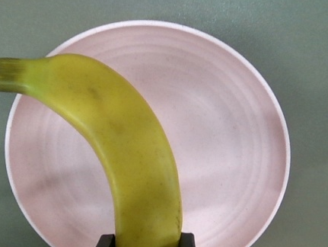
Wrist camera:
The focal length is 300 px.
What's farther from the viewpoint: the point at x=191, y=90 or the banana @ x=127, y=156?
Answer:
the point at x=191, y=90
What's farther from the viewpoint: the point at x=288, y=223 or the point at x=255, y=89?
Answer:
the point at x=288, y=223
What's farther from the viewpoint: the point at x=277, y=172 or the point at x=46, y=95?
Answer:
the point at x=277, y=172
distance camera the pink plate @ x=226, y=156
A rough figure will do.
Answer:
22 centimetres
Calculate the distance from the banana @ x=127, y=156 to the pink plate @ x=226, y=156. A rough figure will do.
Answer:
10 centimetres
Tell me the distance between the camera and the point at x=55, y=196. A rough figure will do.
Answer:
22 centimetres
